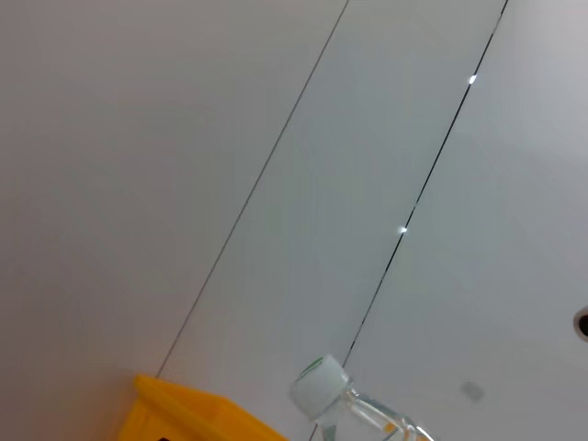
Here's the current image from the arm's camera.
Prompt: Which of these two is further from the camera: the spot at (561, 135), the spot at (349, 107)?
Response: The spot at (561, 135), I'd say.

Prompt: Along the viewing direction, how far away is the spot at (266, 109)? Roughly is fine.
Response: About 61 centimetres.

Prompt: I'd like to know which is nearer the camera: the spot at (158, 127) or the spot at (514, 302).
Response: The closer one is the spot at (158, 127).

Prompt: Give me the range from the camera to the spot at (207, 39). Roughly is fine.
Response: Roughly 51 centimetres from the viewpoint.

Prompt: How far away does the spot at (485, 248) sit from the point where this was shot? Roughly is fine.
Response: Approximately 89 centimetres.

